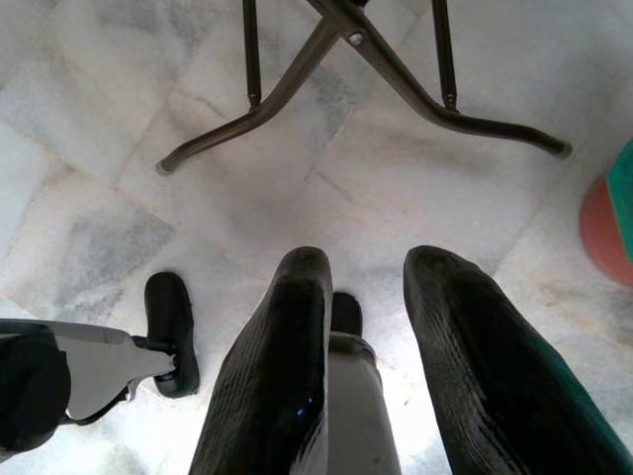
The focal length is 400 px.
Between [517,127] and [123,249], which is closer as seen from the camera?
[517,127]

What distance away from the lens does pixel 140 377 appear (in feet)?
1.557

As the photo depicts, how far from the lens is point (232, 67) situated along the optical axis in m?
0.675

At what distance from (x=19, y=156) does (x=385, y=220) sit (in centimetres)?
65.5

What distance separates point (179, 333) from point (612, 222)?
2.124 feet

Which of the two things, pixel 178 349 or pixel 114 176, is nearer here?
pixel 178 349

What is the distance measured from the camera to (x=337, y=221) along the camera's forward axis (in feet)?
2.120

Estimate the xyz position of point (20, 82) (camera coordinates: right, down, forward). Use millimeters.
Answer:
(-544, -275, 716)

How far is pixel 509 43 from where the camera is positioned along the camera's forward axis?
0.638 meters

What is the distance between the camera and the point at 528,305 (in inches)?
24.42

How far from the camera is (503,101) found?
63.7cm

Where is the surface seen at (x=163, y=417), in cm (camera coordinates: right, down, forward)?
(-25.3, 29.6, 64.1)

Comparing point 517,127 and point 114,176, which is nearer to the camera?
point 517,127

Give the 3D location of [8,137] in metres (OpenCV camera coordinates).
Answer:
(-0.561, -0.175, 0.710)

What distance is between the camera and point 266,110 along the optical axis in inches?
18.65

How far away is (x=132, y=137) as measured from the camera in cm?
68.5

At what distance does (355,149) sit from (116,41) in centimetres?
47.1

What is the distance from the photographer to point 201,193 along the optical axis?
666mm

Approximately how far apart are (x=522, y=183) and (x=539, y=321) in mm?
216

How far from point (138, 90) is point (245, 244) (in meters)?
0.334

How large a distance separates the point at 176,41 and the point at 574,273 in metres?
0.761
